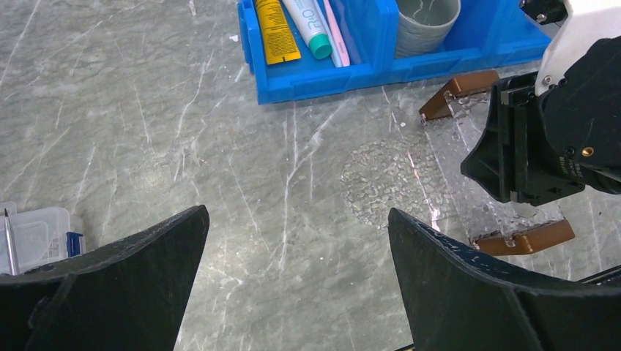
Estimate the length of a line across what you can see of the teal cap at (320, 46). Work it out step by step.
Actual size ≈ 3.0 cm
Opposite edges: (315, 36), (326, 57)
Size in pixels = √((326 - 315)² + (57 - 36)²) = 24 px
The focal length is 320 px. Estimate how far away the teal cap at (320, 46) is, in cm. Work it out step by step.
Distance from the camera = focal length · actual size / size in pixels = 320 · 3.0 / 24 = 40.0 cm
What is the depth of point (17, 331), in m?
0.057
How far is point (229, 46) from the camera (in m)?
0.429
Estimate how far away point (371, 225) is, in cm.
38.2
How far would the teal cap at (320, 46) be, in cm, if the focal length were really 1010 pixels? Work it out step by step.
Distance from the camera = focal length · actual size / size in pixels = 1010 · 3.0 / 24 = 126.2 cm
